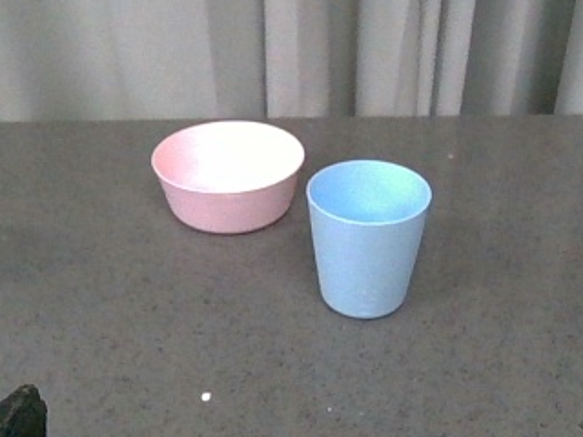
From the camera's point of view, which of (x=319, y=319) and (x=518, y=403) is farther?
(x=319, y=319)

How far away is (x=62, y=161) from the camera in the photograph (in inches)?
26.45

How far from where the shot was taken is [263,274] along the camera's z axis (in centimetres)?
51.8

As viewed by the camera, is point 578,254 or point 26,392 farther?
point 578,254

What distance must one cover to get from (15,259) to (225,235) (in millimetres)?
157

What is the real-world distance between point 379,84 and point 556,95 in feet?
0.655

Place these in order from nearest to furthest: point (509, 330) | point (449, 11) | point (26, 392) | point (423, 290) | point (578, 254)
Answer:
point (26, 392) < point (509, 330) < point (423, 290) < point (578, 254) < point (449, 11)

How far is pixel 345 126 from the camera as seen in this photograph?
2.408ft

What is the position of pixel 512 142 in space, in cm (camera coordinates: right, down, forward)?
(21.3, -7.3, 70.4)

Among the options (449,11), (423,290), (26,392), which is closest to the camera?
(26,392)

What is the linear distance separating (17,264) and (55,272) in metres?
0.033

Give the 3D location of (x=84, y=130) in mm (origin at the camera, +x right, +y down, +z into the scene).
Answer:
(-209, -89, 732)

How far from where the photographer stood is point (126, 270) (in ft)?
1.715

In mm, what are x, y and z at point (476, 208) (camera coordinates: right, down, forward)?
(151, -8, 598)

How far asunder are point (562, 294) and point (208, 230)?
0.858ft

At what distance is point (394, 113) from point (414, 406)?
40.0cm

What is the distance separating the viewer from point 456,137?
0.712 m

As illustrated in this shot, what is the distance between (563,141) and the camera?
27.85 inches

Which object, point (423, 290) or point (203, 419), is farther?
point (423, 290)

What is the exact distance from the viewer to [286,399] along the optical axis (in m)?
0.414

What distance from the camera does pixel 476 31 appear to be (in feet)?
2.344

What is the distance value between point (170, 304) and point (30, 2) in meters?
0.385

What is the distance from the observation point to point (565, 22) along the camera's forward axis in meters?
0.740
